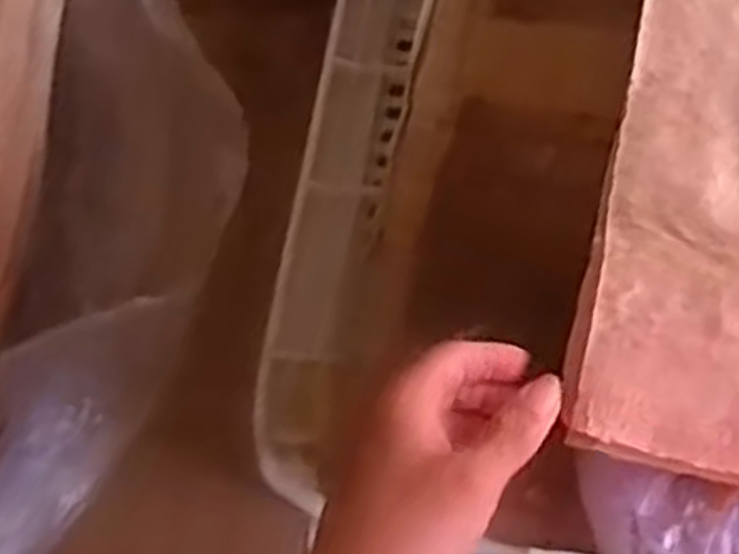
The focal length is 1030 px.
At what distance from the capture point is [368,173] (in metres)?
0.604

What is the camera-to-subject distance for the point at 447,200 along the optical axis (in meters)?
0.537

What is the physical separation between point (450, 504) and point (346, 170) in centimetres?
27.1

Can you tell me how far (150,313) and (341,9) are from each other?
0.690 ft

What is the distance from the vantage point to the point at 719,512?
0.434m

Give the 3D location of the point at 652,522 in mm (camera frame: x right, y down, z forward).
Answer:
(124, 108, 441)

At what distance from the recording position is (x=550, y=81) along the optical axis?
562 millimetres

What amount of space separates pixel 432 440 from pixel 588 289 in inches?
4.05

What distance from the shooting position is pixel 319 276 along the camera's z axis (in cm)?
58.2

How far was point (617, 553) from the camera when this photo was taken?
18.08 inches

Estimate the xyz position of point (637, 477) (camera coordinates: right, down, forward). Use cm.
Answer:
(12.1, 9.1, 45.8)

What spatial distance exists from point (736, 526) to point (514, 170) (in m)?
0.213

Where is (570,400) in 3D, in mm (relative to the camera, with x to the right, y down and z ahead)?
(84, 51, 423)

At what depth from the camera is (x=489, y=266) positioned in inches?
20.42

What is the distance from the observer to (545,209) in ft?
1.724

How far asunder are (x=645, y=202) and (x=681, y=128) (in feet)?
0.151

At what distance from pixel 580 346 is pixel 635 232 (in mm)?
62

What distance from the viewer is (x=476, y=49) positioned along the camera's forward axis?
0.576 metres
